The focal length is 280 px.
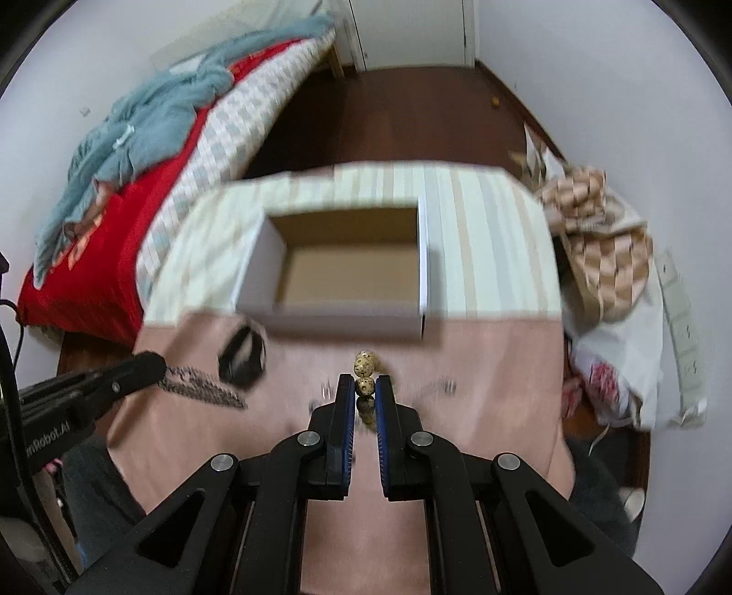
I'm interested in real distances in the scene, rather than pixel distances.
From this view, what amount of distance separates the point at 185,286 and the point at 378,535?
1.348 feet

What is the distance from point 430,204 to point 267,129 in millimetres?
584

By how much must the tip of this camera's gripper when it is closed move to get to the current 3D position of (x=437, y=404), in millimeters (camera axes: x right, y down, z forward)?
(69, 53, 122)

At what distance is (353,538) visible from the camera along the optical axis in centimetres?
20.9

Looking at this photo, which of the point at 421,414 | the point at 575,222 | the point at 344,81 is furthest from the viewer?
the point at 344,81

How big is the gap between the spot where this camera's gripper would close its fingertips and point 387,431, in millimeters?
48

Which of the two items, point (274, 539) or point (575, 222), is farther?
point (575, 222)

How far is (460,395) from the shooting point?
25.1 cm

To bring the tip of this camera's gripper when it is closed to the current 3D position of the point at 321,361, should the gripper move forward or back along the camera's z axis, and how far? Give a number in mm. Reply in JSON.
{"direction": "forward", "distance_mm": 160}

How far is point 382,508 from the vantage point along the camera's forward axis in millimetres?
219

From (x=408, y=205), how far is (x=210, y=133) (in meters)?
0.62

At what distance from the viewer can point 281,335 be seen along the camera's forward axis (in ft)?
1.01

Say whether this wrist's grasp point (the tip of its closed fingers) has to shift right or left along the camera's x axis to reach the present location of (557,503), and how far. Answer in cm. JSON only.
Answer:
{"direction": "right", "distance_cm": 4.6}

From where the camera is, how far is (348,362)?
0.28 meters

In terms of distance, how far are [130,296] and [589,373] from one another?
0.97 metres

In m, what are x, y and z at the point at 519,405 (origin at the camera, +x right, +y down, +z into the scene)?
(0.152, 0.093, 0.235)

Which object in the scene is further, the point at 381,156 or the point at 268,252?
the point at 381,156

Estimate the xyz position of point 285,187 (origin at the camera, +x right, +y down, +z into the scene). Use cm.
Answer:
(-12.5, -19.4, 40.3)

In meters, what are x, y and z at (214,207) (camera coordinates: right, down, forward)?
(-0.267, -0.185, 0.428)

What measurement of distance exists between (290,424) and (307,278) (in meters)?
0.17

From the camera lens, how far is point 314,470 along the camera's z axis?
2.68 inches

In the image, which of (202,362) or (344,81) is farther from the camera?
(344,81)

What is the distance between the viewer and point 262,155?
1.24 metres

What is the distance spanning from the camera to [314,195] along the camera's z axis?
385 mm

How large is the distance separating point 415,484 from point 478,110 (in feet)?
5.56

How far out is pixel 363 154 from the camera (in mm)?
1103

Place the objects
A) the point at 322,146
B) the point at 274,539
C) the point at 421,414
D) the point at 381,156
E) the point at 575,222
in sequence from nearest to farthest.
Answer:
the point at 274,539, the point at 421,414, the point at 575,222, the point at 381,156, the point at 322,146
